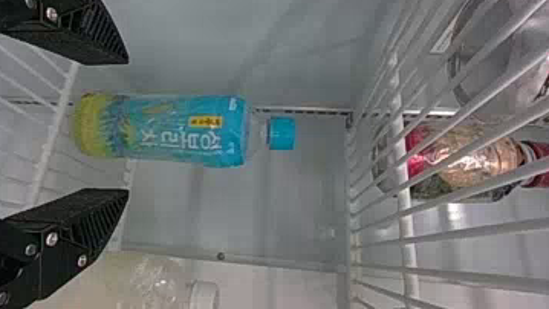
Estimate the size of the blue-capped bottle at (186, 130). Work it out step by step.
Real size ≈ 19.6 cm
Opposite edges: (73, 128), (294, 133)
Size in pixels = √((294 - 73)² + (133 - 128)²) = 221 px
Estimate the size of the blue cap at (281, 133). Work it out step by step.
Real size ≈ 2.7 cm
Opposite edges: (281, 118), (281, 149)
Size in pixels = 149 - 118 = 31 px
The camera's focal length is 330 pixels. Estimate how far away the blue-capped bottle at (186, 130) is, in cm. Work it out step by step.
Depth = focal length × real size / size in pixels = 330 × 19.6 / 221 = 29.3 cm
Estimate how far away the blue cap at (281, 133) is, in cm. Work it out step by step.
Depth = focal length × real size / size in pixels = 330 × 2.7 / 31 = 28.7 cm
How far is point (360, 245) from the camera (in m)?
0.356
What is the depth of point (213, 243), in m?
0.419
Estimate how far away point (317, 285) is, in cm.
37.4
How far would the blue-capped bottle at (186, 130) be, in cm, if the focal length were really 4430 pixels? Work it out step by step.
Depth = focal length × real size / size in pixels = 4430 × 19.6 / 221 = 392.9 cm
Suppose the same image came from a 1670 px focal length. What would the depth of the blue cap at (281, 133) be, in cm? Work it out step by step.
Depth = focal length × real size / size in pixels = 1670 × 2.7 / 31 = 145.5 cm
